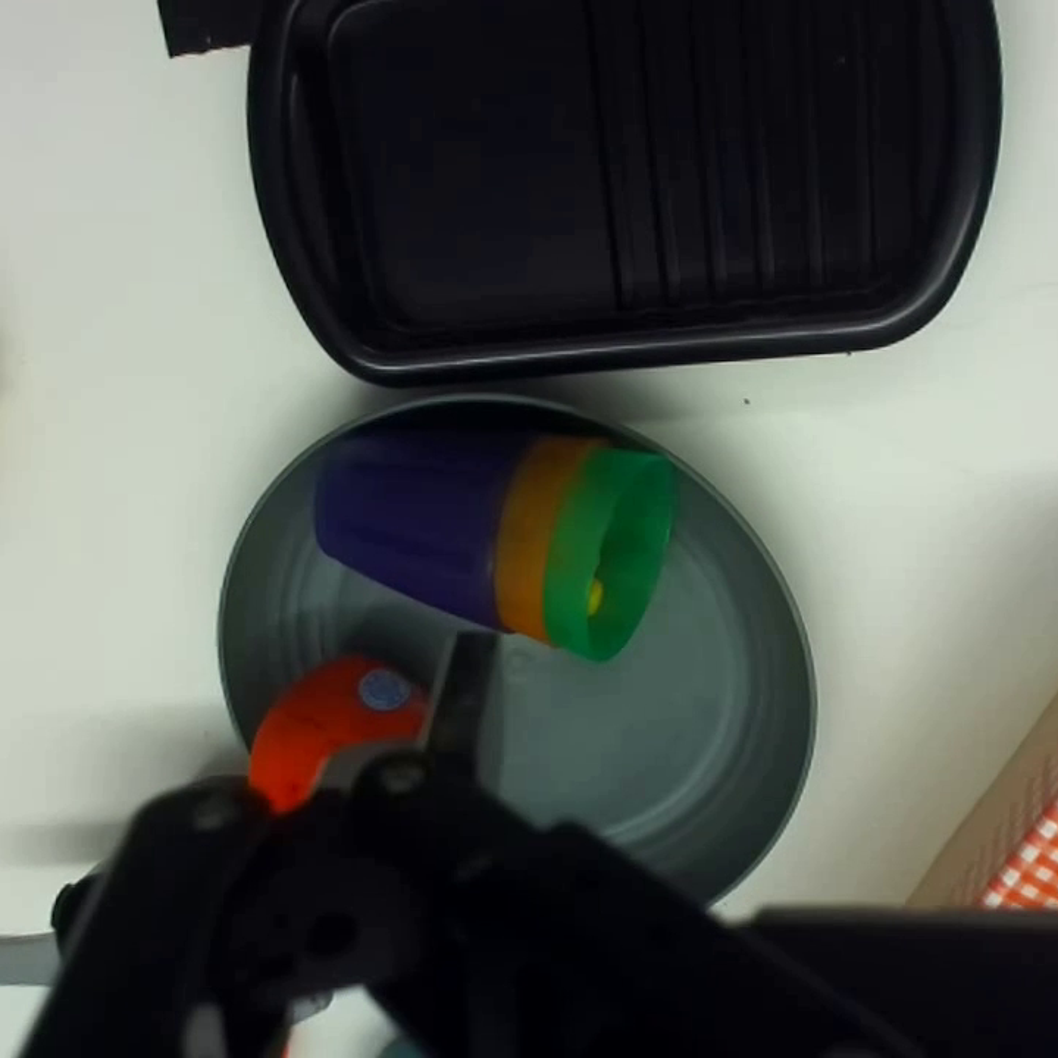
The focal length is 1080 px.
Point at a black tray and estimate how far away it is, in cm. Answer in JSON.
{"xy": [584, 185], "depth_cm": 39.6}
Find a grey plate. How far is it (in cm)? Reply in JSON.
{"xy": [650, 744], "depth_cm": 46.2}
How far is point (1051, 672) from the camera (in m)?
0.42
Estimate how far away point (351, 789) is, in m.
0.12
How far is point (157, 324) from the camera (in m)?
0.46
